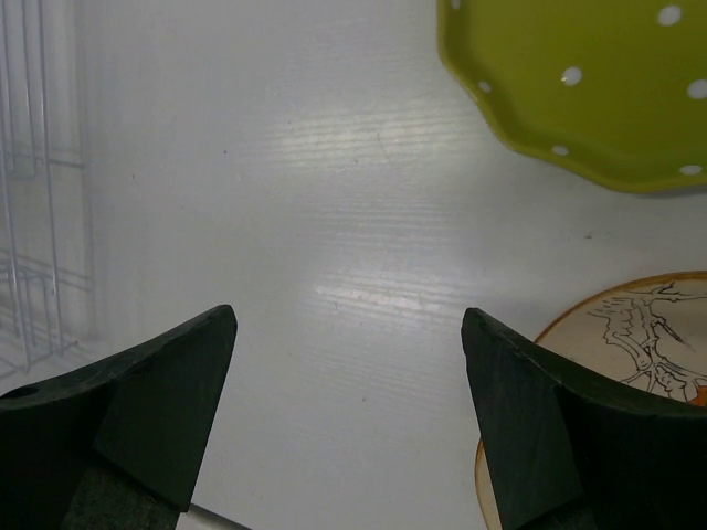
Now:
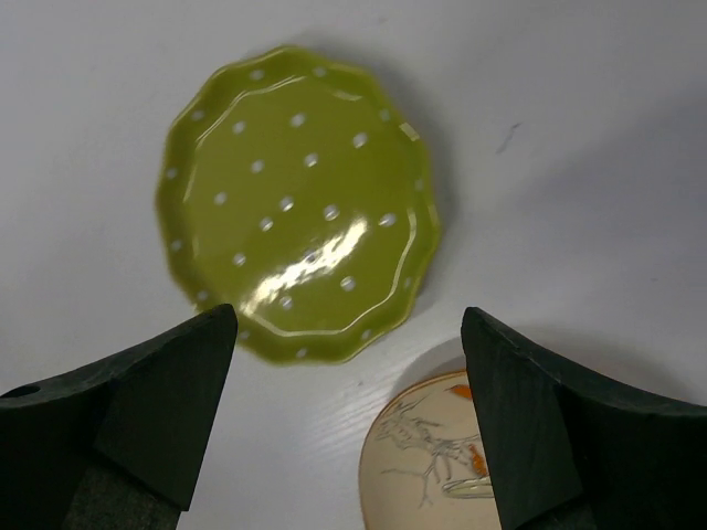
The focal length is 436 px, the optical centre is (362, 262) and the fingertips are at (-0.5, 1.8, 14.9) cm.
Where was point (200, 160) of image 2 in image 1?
out of view
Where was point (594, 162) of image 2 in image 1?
out of view
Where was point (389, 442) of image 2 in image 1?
[601, 323]
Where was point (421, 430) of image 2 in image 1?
[650, 334]
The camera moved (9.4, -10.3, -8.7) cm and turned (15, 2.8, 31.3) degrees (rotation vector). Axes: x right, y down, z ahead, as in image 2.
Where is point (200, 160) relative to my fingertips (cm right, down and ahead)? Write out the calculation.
Same point in image 1: out of view, so can't triangulate
Depth by eye ≈ 29.6 cm
Right of the camera = (x - centre x) * depth / focal length = (200 - 362) * 29.6 / 436 = -11.0 cm
Down from the camera = (y - centre y) * depth / focal length = (160 - 262) * 29.6 / 436 = -6.9 cm
Offset = (right, down, depth) - fingertips = (-11.0, -6.9, 29.6) - (-0.5, 1.8, 14.9) = (-10.5, -8.7, 14.7) cm
Between the fingers? no
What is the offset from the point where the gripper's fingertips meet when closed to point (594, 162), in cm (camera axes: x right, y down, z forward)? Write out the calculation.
Same point in image 1: out of view, so can't triangulate
Depth by eye ≈ 22.5 cm
Right of the camera = (x - centre x) * depth / focal length = (594 - 362) * 22.5 / 436 = 12.0 cm
Down from the camera = (y - centre y) * depth / focal length = (162 - 262) * 22.5 / 436 = -5.2 cm
Offset = (right, down, depth) - fingertips = (12.0, -5.2, 22.5) - (-0.5, 1.8, 14.9) = (12.5, -7.0, 7.6) cm
Between the fingers? no
